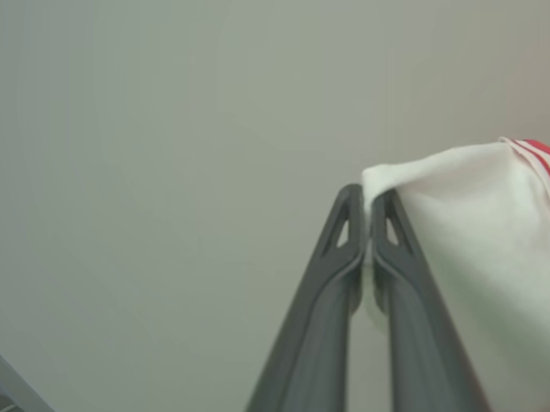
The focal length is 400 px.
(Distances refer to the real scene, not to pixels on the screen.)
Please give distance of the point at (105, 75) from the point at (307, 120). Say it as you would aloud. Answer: sixteen centimetres
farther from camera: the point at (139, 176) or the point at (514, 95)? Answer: the point at (139, 176)
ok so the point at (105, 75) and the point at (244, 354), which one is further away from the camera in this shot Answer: the point at (244, 354)
